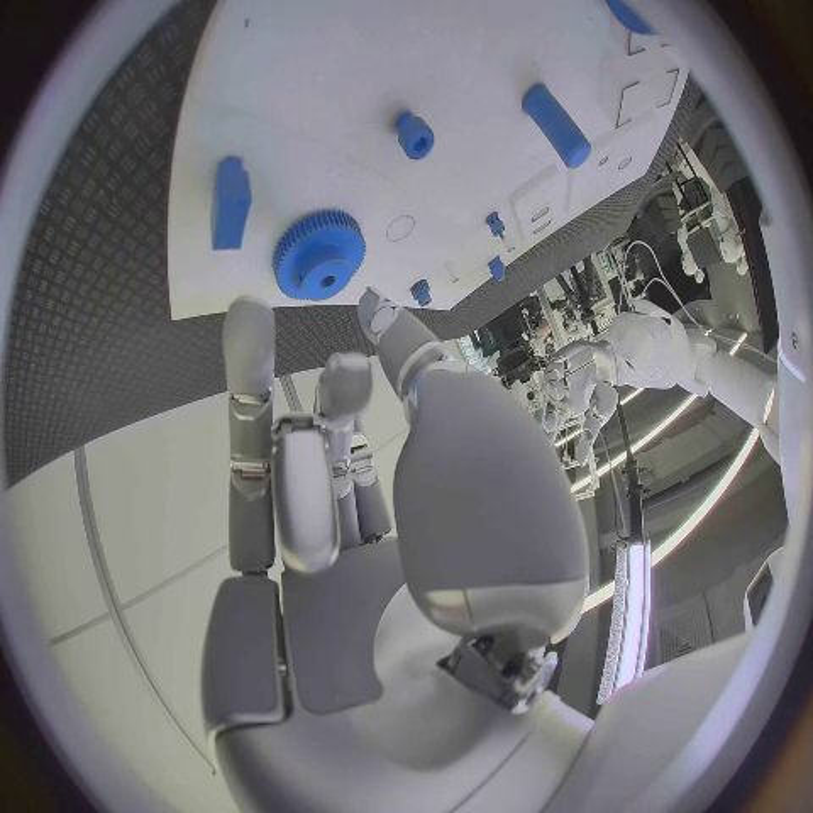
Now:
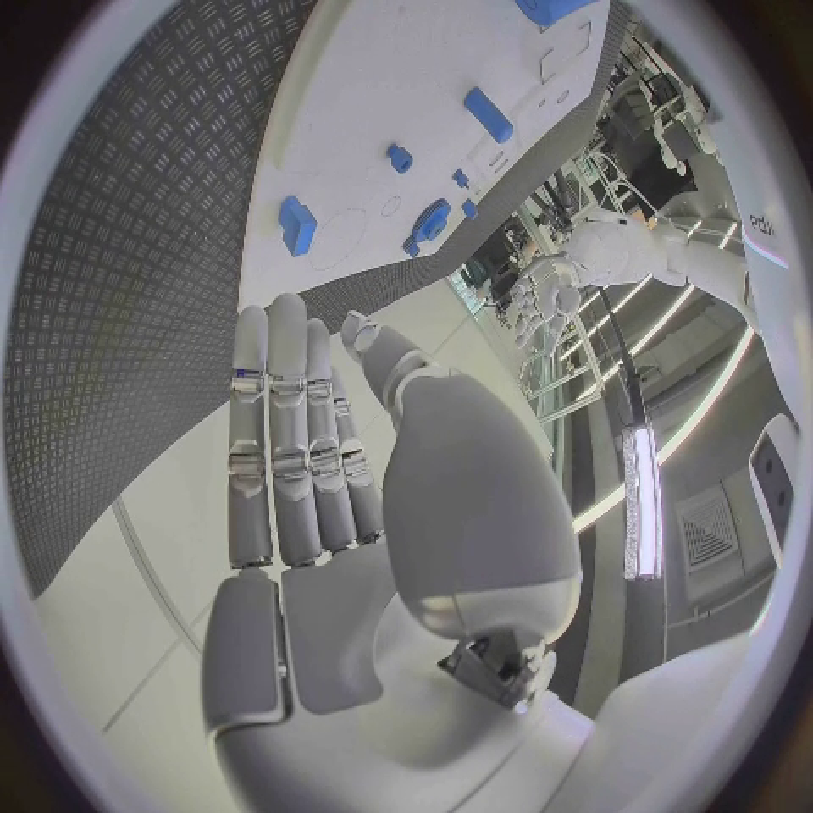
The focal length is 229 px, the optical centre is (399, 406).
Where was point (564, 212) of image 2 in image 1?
[588, 301]
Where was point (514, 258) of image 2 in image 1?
[526, 336]
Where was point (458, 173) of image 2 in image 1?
[493, 217]
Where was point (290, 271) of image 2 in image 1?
[241, 279]
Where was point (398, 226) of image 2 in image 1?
[409, 261]
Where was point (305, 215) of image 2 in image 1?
[238, 186]
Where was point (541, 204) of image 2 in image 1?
[565, 288]
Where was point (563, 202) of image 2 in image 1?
[588, 290]
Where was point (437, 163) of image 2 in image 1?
[470, 188]
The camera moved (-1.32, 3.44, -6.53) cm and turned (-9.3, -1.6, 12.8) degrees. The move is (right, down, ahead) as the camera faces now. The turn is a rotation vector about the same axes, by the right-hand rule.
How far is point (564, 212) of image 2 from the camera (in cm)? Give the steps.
Same point in image 1: (588, 301)
Lens distortion: too large to triangulate
Depth by eye ≈ 57.8 cm
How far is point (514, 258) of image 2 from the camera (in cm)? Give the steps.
Same point in image 1: (526, 336)
Lens distortion: too large to triangulate
Depth by eye ≈ 158.7 cm
